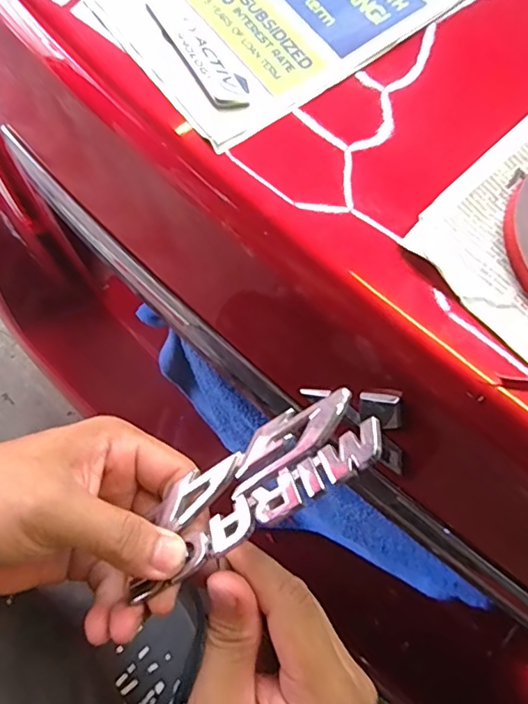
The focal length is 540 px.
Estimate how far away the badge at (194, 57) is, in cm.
36.4
